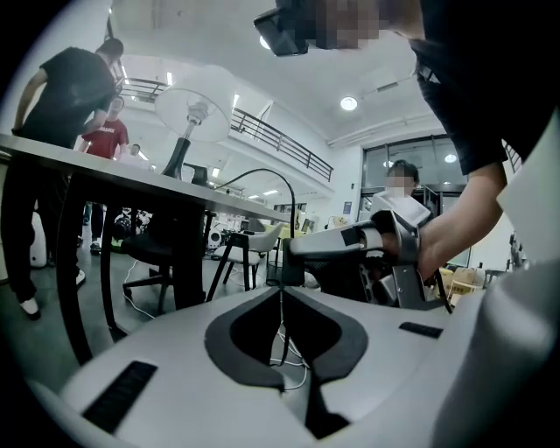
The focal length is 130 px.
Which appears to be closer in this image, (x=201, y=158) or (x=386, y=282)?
(x=386, y=282)

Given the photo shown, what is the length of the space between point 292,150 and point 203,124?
162.83 inches

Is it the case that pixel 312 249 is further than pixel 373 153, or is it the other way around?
pixel 373 153

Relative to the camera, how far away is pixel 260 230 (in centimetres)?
173.5

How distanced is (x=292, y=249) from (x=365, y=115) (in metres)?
5.508

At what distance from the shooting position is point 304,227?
180.5cm

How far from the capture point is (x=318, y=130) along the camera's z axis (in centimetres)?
442.0

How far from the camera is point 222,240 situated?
252.2cm

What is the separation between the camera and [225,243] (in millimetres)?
2410

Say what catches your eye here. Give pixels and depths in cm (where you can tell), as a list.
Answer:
- table [132, 176]
- lamp [194, 115]: 24.6 cm

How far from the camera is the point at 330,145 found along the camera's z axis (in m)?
4.860

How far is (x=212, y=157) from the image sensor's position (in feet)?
11.254

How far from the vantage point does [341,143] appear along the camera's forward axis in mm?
4523

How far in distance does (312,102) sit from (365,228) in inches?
214.86

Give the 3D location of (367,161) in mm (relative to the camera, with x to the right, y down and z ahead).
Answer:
(3184, -2300, 4070)

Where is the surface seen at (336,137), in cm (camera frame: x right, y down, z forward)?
(230.6, -359.0, 468.9)

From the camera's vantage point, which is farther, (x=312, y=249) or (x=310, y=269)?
(x=310, y=269)

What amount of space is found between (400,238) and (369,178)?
5.114 meters
